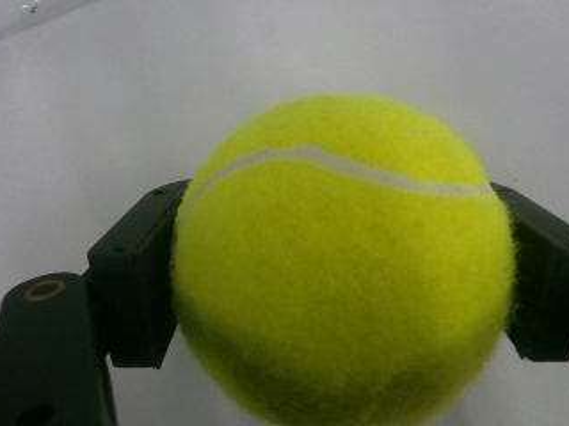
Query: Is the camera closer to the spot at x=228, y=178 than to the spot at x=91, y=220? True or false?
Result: True
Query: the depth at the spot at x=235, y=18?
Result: 12.5 centimeters
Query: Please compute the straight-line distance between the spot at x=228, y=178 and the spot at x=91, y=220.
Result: 7.9 centimeters
